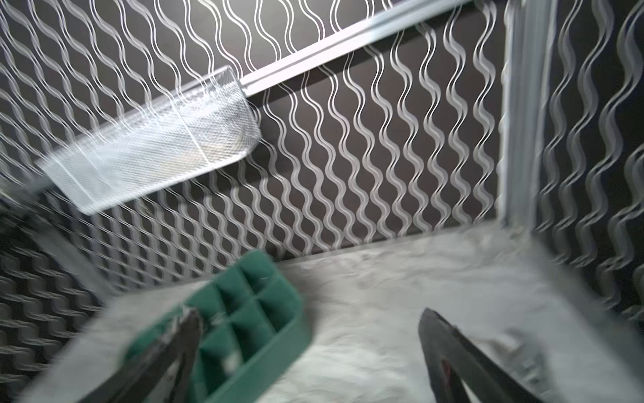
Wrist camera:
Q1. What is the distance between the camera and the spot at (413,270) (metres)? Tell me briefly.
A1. Measured from the camera, the spot at (413,270) is 0.435 metres away.

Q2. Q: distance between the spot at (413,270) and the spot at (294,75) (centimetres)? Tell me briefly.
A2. Straight-line distance, the spot at (413,270) to the spot at (294,75): 40.0 centimetres.

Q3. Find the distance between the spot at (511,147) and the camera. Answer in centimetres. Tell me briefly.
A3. Seen from the camera, the spot at (511,147) lies at a depth of 42.0 centimetres.

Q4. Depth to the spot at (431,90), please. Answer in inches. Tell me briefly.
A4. The depth of the spot at (431,90) is 15.8 inches.

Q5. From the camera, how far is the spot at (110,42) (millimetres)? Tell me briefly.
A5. The estimated depth of the spot at (110,42) from the camera is 424 millimetres.

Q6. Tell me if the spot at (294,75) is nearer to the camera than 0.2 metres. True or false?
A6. false

